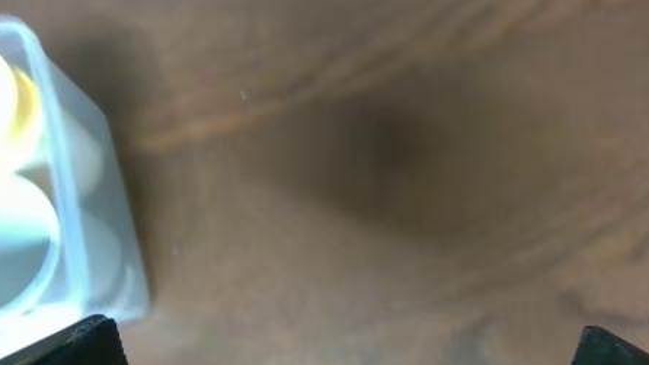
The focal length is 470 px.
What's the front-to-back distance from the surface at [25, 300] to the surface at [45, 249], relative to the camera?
around 7.2 centimetres

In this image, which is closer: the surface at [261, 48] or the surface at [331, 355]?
the surface at [331, 355]

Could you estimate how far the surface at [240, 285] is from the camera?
around 31.3 centimetres

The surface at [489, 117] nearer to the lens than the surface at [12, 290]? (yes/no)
no

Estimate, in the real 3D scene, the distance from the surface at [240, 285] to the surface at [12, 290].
around 13.0 centimetres

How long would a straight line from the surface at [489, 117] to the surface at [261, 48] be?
around 17.9 centimetres

